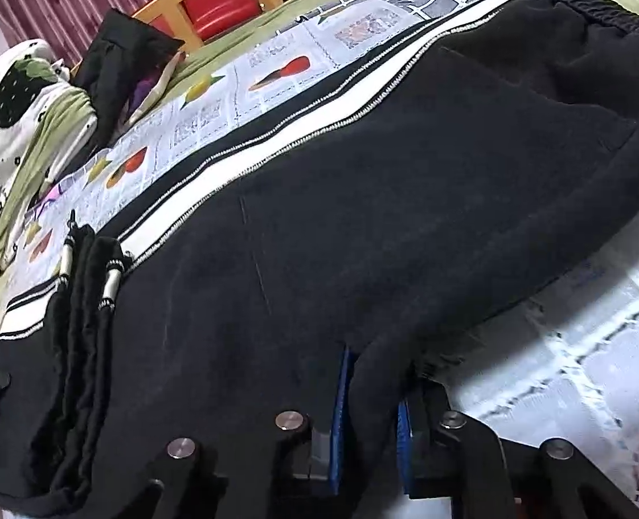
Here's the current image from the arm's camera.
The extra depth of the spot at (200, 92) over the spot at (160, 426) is 34.6 cm.
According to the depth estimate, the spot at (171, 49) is 76.8 cm from the camera.
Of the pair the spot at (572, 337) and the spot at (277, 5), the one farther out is the spot at (277, 5).
